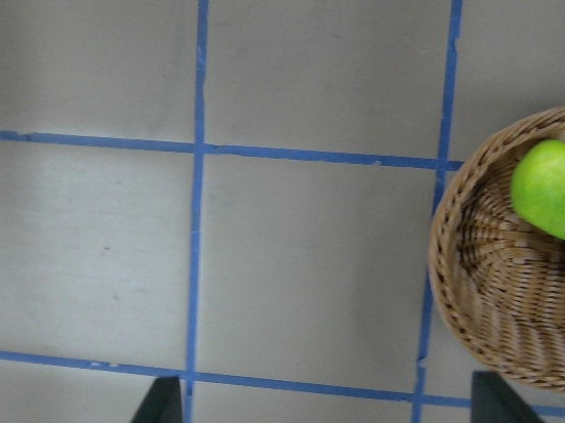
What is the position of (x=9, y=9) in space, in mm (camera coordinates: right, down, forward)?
(-275, -204, 482)

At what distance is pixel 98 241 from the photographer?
0.50 m

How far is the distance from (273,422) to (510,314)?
0.876 feet

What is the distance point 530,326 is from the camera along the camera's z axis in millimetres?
455

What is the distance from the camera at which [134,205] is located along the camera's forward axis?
1.623ft

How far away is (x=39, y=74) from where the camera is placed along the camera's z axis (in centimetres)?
48.7

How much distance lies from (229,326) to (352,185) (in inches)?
7.66

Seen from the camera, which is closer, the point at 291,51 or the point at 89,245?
the point at 291,51

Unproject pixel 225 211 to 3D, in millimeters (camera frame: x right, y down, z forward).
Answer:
(-59, 0, 487)

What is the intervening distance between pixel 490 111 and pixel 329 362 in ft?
0.97

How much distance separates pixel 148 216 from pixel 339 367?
253mm

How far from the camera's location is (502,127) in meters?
0.45

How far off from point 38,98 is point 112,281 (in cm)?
20.2

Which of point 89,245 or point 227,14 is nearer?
point 227,14

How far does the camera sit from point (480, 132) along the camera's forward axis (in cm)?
45.5

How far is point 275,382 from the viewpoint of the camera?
504mm

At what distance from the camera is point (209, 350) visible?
0.51m

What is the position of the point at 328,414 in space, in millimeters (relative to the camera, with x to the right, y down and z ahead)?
(49, 215, 502)

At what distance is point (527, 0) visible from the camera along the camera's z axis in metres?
0.44

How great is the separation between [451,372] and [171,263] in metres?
0.31
